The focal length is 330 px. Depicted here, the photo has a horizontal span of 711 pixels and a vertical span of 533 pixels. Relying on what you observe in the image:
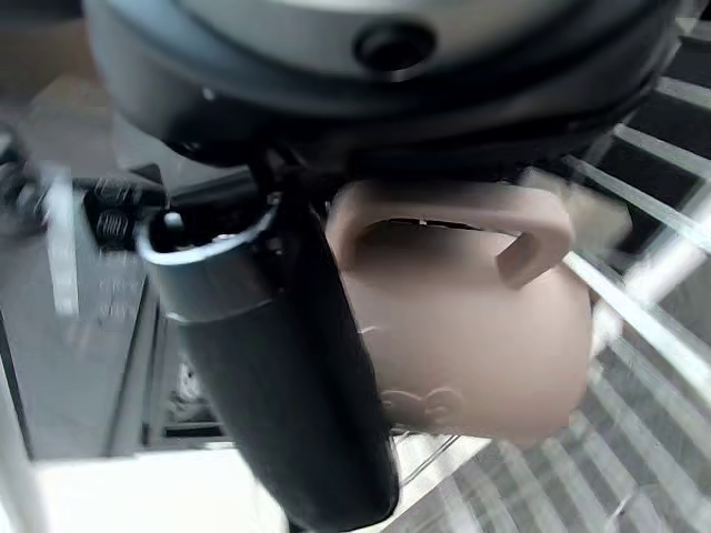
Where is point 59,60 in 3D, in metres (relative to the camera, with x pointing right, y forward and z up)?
(-0.128, 0.145, 0.094)

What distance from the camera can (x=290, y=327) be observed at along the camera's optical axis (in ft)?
0.191

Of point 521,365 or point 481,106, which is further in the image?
point 521,365

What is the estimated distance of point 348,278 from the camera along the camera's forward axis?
100mm

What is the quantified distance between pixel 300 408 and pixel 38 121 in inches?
8.85

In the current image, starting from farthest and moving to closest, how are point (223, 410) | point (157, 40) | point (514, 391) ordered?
point (514, 391) > point (223, 410) > point (157, 40)

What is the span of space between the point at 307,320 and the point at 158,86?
0.041m

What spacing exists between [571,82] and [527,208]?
1.35 inches

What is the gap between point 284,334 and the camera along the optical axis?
0.058m

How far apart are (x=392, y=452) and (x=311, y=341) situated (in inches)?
2.03

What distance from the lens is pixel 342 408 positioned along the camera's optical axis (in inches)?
2.76

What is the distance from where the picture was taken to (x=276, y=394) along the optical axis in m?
0.064

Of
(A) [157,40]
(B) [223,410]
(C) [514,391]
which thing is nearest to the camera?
(A) [157,40]

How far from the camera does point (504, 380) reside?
0.101 meters

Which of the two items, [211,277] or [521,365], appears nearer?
[211,277]

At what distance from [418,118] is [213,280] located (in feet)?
0.128

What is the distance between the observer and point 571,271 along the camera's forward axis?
11.2cm

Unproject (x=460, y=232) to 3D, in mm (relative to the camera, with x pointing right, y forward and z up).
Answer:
(35, 109, 15)

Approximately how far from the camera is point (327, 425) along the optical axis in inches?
2.76

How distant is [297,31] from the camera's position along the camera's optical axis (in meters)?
0.040

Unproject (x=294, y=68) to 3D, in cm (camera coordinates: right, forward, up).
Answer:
(-0.8, 4.3, 2.7)

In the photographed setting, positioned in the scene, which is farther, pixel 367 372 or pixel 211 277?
pixel 367 372
